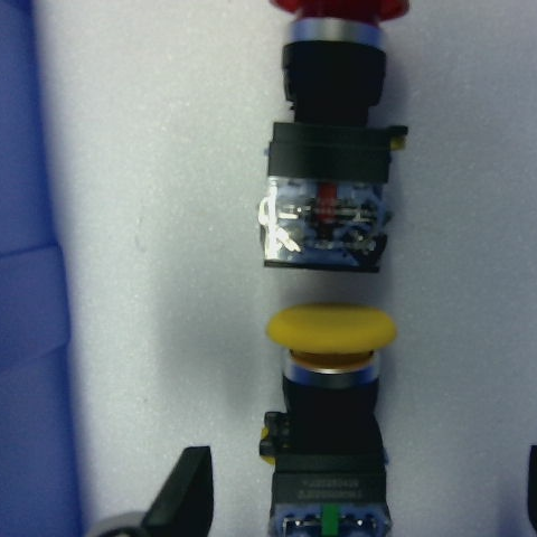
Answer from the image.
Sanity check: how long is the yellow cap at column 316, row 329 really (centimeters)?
Around 3.9cm
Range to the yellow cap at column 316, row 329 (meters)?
Around 0.154m
